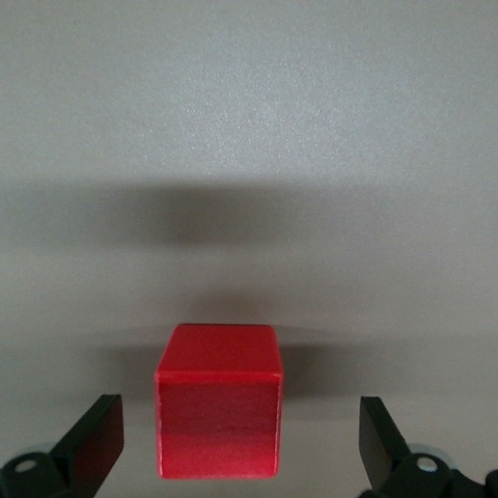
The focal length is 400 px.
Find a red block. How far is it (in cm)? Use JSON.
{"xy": [219, 372], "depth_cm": 16.3}
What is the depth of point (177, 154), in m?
0.186
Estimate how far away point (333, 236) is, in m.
0.200
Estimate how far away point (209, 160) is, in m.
0.188
